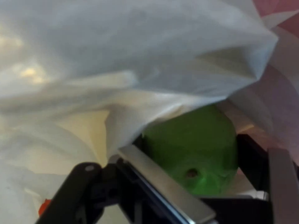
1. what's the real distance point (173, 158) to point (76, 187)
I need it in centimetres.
6.1 cm.
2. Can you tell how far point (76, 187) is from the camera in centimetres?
9.4 cm.
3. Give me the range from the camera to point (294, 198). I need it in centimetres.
8.4 cm.
